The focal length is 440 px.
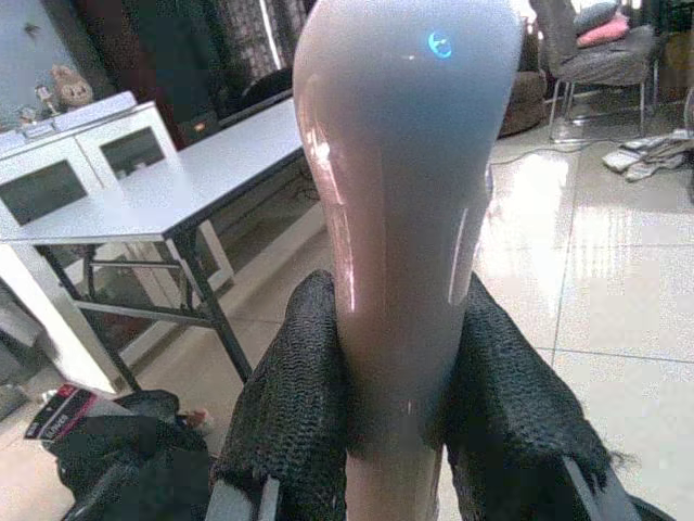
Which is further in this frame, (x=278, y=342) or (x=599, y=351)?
(x=599, y=351)

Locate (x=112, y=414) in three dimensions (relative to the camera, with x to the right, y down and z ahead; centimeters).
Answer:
(-51.3, 32.6, 95.0)

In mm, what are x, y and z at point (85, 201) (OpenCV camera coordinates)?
(-697, -161, 1157)

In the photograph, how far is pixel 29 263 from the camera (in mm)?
1269

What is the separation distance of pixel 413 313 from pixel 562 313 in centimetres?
125.5

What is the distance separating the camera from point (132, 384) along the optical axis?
4.127 feet

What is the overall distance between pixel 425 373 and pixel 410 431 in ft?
0.041

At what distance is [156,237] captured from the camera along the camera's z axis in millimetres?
710

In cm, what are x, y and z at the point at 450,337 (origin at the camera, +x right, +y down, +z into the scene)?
(1.4, 1.1, 6.4)

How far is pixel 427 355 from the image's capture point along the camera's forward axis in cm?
6.3

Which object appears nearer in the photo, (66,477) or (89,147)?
(66,477)

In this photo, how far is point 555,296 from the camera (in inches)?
48.82

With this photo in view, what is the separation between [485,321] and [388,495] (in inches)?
1.50

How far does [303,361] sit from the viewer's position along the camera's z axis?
0.208 ft

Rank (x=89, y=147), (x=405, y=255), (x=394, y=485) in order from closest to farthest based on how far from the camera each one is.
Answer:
(x=405, y=255), (x=394, y=485), (x=89, y=147)

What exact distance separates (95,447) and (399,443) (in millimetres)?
1059

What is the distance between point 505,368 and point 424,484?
1.42 inches

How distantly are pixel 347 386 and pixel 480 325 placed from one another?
23 millimetres

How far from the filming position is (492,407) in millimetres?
58

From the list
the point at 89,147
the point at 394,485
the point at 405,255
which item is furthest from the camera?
the point at 89,147

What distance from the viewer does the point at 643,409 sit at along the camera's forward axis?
0.886m

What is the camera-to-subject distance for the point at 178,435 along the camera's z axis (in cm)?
96.6

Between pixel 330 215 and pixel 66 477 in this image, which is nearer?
pixel 330 215
